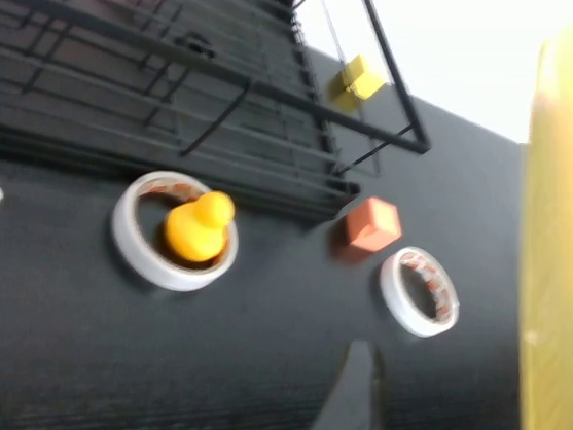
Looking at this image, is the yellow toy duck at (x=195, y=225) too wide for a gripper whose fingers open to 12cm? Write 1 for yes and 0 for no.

0

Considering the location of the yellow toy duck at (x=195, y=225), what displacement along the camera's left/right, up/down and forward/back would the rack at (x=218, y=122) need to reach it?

1.9cm to the left; 7.5cm down; 1.2cm forward

